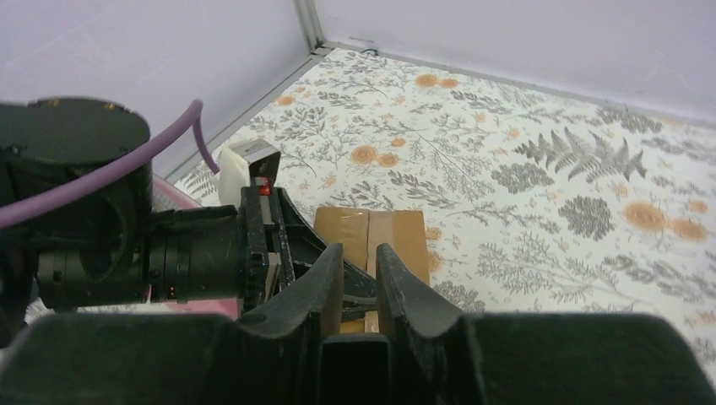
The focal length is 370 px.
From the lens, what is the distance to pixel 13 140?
15.3cm

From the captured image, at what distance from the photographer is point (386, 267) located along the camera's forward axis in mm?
113

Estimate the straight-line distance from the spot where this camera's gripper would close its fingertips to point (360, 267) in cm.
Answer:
14.5

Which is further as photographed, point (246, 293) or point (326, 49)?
point (326, 49)

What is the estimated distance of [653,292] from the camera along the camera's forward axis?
35.9 centimetres

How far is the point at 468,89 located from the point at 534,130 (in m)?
0.141

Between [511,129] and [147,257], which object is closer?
[147,257]

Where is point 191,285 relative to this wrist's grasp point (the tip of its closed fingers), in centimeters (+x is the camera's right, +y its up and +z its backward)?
(-10.1, -2.9, -6.8)

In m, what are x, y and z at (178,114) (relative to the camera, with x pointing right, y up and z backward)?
(-0.329, 0.166, -0.654)

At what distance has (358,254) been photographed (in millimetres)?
299

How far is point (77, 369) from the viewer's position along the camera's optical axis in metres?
0.030

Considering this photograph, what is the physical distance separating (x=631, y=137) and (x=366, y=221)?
41.0 centimetres

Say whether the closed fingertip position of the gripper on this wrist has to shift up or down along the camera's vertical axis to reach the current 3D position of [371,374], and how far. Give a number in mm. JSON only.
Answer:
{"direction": "down", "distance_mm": 19}

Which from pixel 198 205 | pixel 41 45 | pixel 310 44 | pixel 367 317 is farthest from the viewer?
pixel 310 44

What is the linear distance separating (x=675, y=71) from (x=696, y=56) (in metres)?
0.026

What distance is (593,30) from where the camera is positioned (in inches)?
19.66

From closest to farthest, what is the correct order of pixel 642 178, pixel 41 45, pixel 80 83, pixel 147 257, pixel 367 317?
pixel 147 257, pixel 367 317, pixel 642 178, pixel 41 45, pixel 80 83

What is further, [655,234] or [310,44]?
[310,44]

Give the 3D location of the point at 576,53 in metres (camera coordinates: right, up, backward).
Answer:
(0.317, 0.226, -0.534)

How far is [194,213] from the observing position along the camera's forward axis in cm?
23.7

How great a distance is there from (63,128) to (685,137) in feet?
2.093

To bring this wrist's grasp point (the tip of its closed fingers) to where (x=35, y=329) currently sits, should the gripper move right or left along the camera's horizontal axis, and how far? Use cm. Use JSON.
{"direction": "left", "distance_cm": 2.9}

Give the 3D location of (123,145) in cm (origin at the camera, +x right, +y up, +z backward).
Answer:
(-11.1, 2.8, -16.9)

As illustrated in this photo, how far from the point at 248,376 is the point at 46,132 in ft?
0.610

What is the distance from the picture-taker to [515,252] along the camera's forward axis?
1.346 feet

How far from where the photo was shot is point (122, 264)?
198 mm

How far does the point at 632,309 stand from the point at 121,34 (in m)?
0.740
